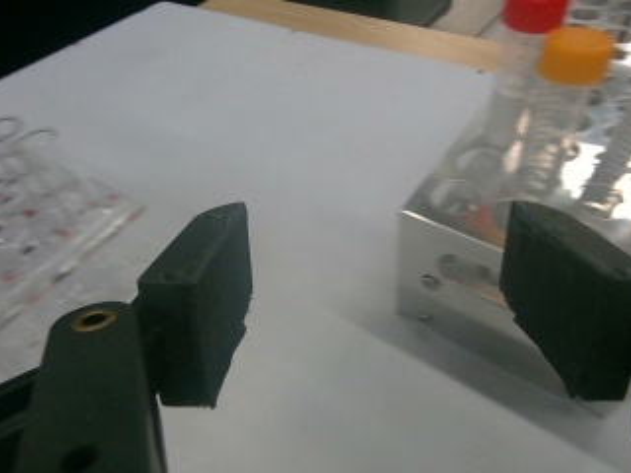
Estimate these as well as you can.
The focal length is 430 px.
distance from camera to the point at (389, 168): 289 mm
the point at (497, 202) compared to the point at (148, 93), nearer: the point at (497, 202)
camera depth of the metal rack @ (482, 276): 161 mm
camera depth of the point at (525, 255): 88 mm
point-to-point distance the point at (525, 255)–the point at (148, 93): 379 mm
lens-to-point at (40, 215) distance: 187 mm
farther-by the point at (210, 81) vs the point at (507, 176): 225 mm
